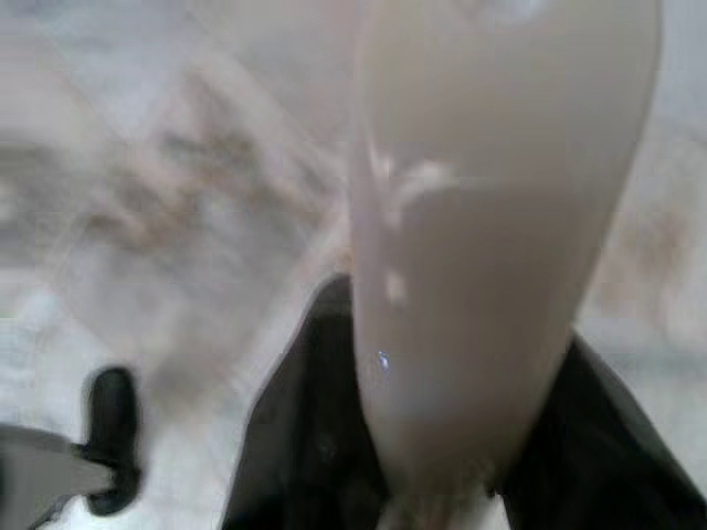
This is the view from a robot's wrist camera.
<question>Let me know the depth of the point at [276, 262].
A: 126.5 centimeters
B: 66.5 centimeters</question>
<answer>B</answer>
<question>I'm wondering how far the point at [108, 231] is from the point at [114, 24].
A: 37.1 centimeters
B: 66.2 centimeters</question>
<answer>A</answer>
<question>Need to know the nearer one: the point at [114, 24] or the point at [103, 292].
A: the point at [103, 292]
B: the point at [114, 24]</question>
<answer>A</answer>
<question>The point at [129, 316] is how far from the camera?
A: 135.8 centimeters
B: 196.3 centimeters
C: 65.0 centimeters
D: 94.0 centimeters</question>
<answer>C</answer>
<question>How far from the camera would you say the point at [187, 432] is?
A: 16.1 centimeters
B: 63.9 centimeters
C: 8.1 centimeters
D: 32.0 centimeters</question>
<answer>B</answer>
